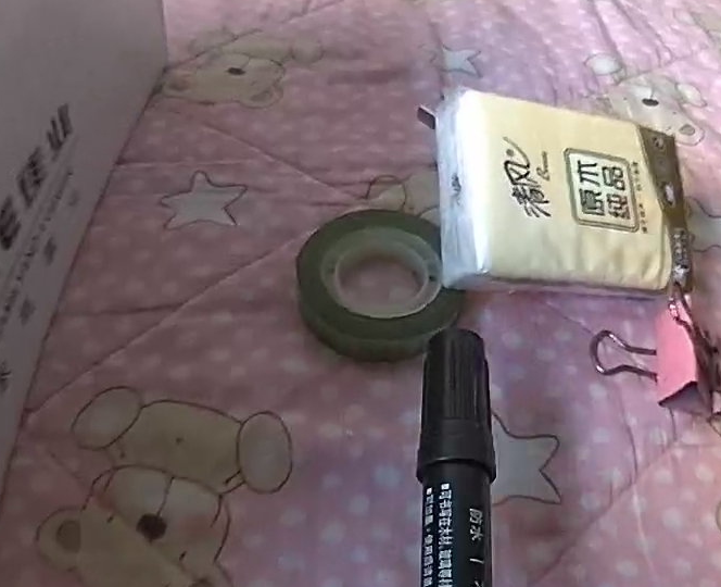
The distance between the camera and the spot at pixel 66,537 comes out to 14.4 centimetres.
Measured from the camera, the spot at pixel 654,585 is 14.0 centimetres away.
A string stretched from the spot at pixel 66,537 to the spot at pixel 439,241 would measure 13.0 centimetres.
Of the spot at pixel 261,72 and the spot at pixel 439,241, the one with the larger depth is the spot at pixel 261,72.
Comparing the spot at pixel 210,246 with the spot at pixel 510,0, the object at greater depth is the spot at pixel 510,0.
